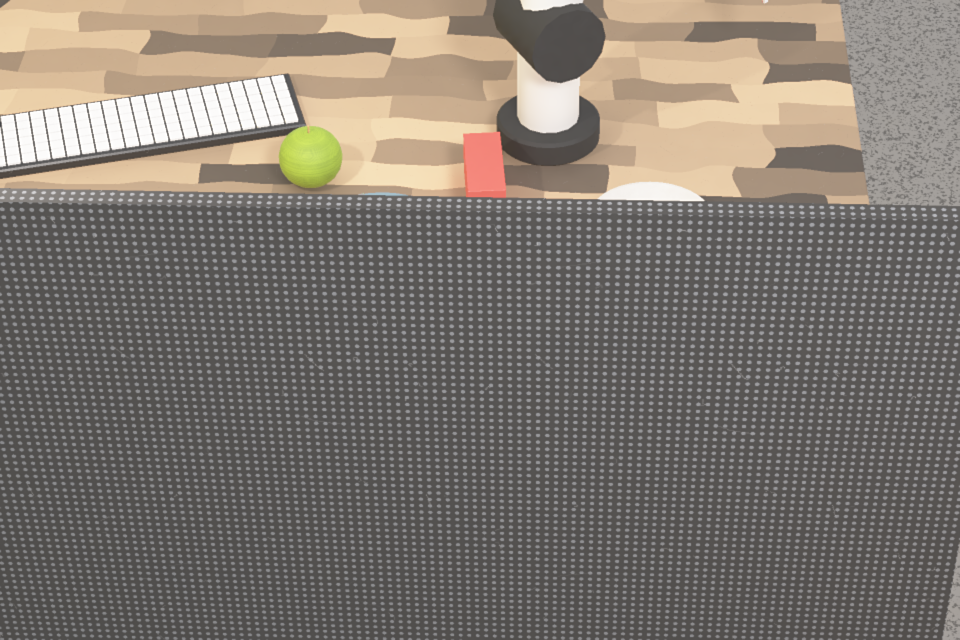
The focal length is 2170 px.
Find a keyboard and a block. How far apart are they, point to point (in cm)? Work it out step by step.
Keyboard: at (148, 125), depth ≈ 283.9 cm
Block: at (483, 165), depth ≈ 268.7 cm
Difference in the image plane ≈ 44.3 cm
Depth difference = 283.9 - 268.7 = 15.2 cm
Distance = √(difference in the image plane² + depth difference²) = √(44.3² + 15.2²) = 46.8 cm
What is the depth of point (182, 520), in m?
2.108
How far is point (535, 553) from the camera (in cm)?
211.2
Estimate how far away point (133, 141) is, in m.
2.811
